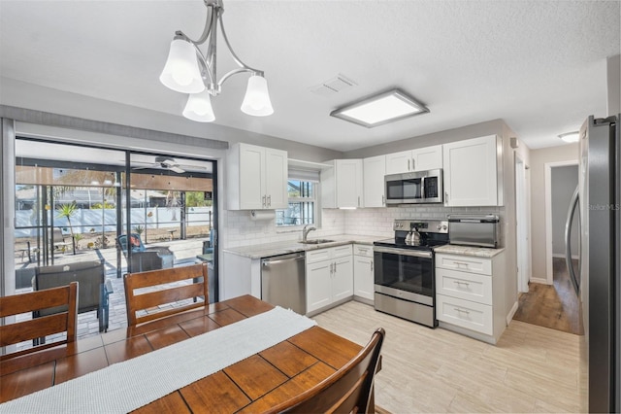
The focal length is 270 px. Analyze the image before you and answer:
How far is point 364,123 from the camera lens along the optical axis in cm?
292

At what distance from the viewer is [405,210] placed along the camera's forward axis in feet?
13.1

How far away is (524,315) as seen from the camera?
3350 mm

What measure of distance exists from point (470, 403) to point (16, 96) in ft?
13.0

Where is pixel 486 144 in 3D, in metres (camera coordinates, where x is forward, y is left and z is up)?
(2.94, -1.92, 0.68)

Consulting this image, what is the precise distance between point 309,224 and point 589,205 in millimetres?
3368

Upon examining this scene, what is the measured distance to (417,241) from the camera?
3555 millimetres

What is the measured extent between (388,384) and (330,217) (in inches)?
109

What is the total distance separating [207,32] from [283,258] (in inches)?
94.1

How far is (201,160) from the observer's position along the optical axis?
10.6 ft

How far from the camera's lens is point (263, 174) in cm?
329

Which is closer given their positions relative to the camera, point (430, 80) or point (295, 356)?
point (295, 356)

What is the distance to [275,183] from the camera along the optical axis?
3.43m

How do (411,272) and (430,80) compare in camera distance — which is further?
(411,272)

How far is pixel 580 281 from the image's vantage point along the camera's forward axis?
156cm

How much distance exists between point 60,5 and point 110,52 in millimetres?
394

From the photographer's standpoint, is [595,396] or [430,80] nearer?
[595,396]

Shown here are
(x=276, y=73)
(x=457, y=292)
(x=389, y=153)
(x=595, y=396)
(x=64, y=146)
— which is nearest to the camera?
(x=595, y=396)

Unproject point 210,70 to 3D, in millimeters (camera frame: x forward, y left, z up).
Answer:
(1136, 424, 575)

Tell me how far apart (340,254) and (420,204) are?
133 centimetres

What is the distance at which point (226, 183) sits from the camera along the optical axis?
129 inches

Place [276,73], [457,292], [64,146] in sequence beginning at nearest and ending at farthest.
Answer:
[276,73]
[64,146]
[457,292]

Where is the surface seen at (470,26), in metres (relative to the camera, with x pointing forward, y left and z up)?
(1.49, -0.88, 1.00)
